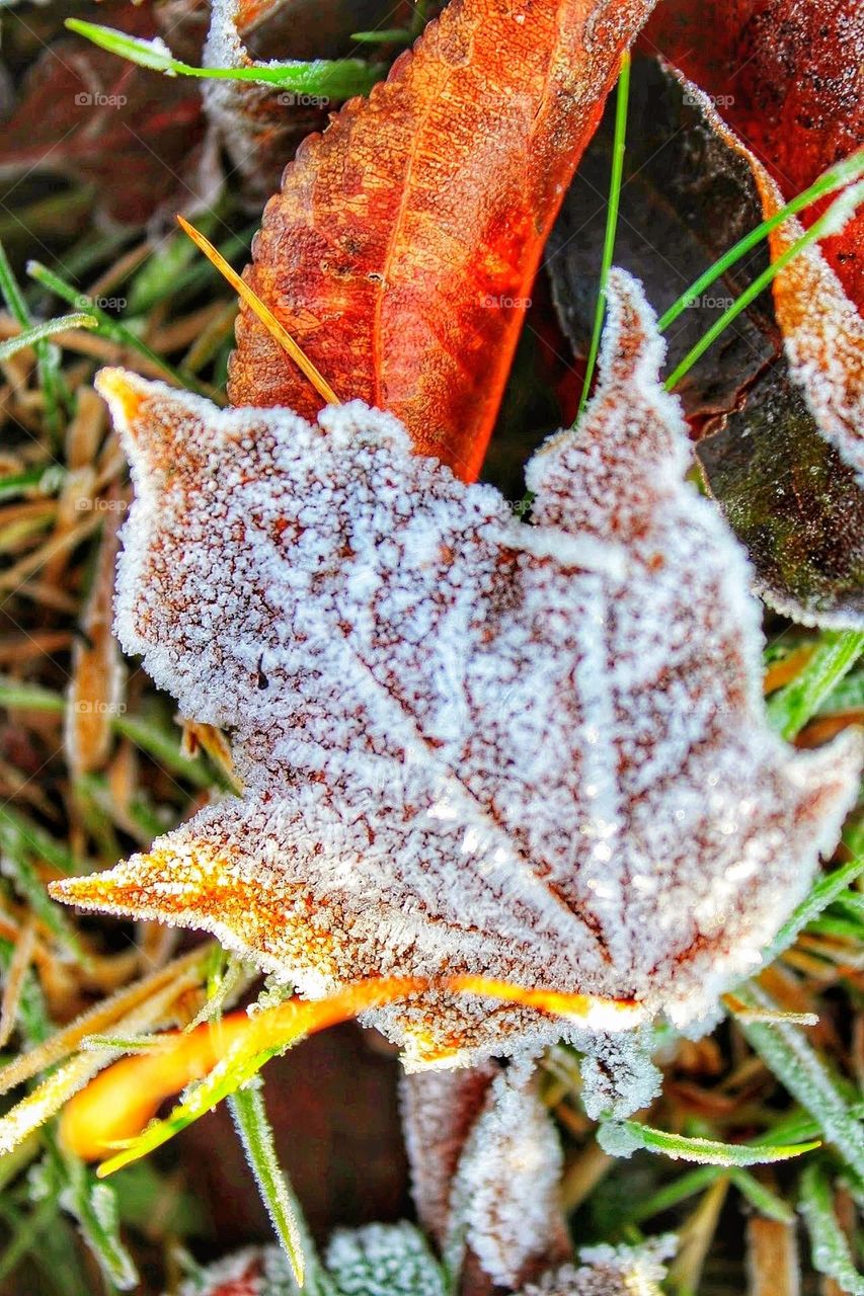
Query: Order pixel (80, 377) and pixel (564, 96) by distance to the camera: which is closest? Return JSON.
Result: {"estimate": "pixel (564, 96)"}
Query: In this picture, how far from the camera is the fallen leaf seen at (750, 356), in mm? Return JSON.
Result: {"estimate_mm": 143}
Query: Please report the distance between the lens and the dried maple leaf seen at (463, 709). Report lengths in mm. Return JSON.
Result: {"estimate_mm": 128}
Query: what's the real distance the fallen leaf seen at (750, 356) to pixel (162, 518)
Report lengths in mm. Return JSON.
Result: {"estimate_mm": 54}
Query: How far is pixel (382, 780) from where the picture was taken, in mm? Return JSON.
Result: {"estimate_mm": 128}
